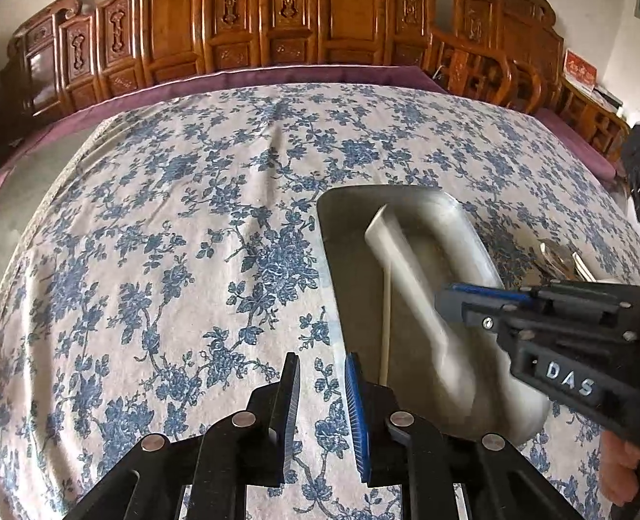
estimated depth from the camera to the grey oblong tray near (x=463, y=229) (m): 0.225
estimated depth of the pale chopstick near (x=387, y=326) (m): 0.215
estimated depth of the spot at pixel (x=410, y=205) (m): 0.251
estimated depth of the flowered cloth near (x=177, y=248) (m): 0.258
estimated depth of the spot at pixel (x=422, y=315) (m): 0.215
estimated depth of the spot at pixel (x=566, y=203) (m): 0.351
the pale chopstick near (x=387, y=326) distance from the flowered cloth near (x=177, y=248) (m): 0.198
